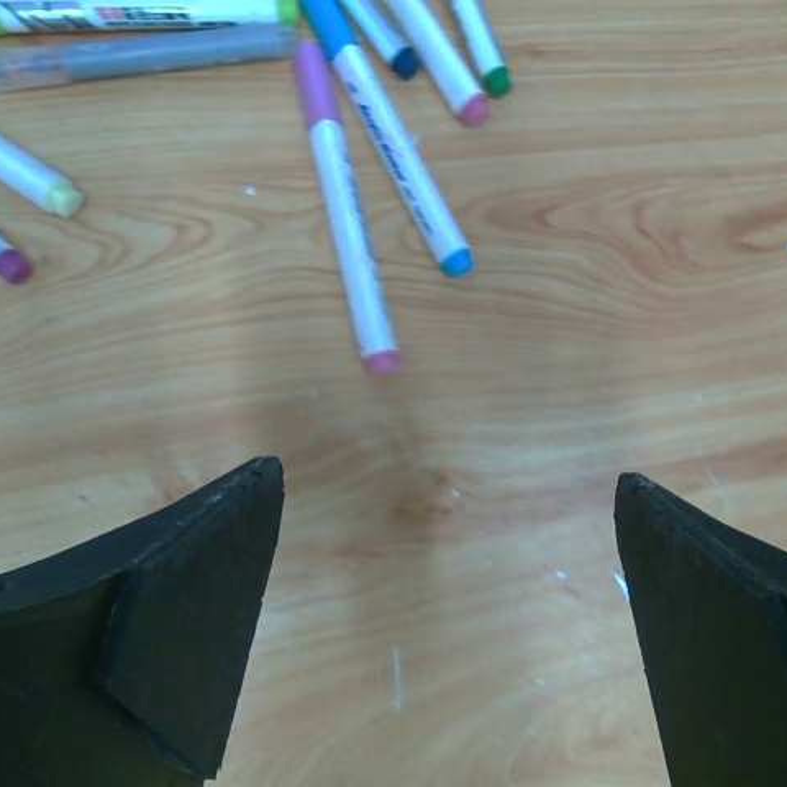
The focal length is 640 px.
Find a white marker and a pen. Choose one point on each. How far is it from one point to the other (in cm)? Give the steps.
White marker: at (43, 187), depth ≈ 21.4 cm
Pen: at (371, 323), depth ≈ 22.8 cm
Gap across the image ≈ 11.9 cm
Depth gap = 22.8 − 21.4 = 1.4 cm
Straight-line distance = √(gap across the image² + depth gap²) = √(11.9² + 1.4²) = 12.0 cm
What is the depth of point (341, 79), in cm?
24.0
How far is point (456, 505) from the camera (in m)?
0.238
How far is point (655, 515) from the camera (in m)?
0.118
